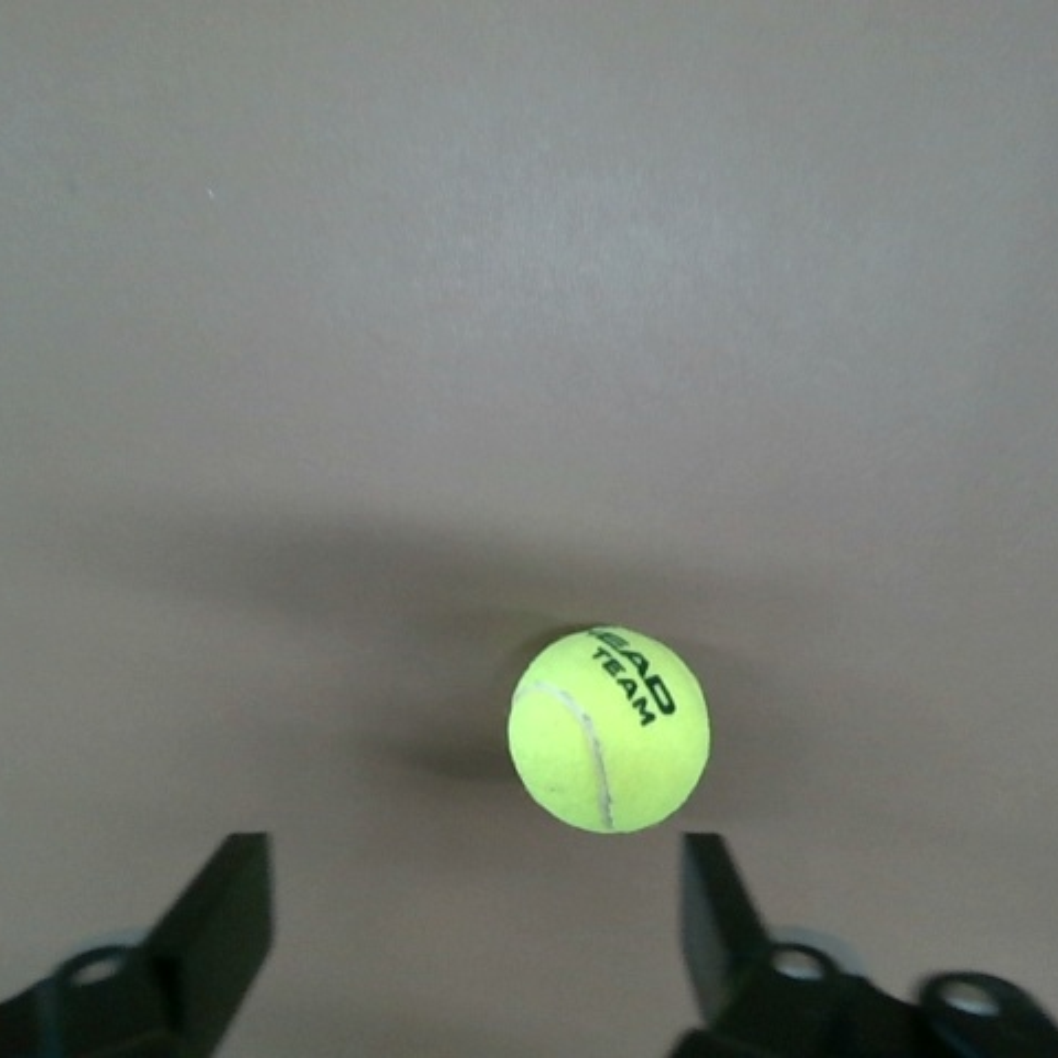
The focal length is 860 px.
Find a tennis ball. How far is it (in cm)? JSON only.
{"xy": [607, 721], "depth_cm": 25.8}
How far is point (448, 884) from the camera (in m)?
0.32
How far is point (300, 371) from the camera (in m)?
0.29
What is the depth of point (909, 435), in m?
0.29
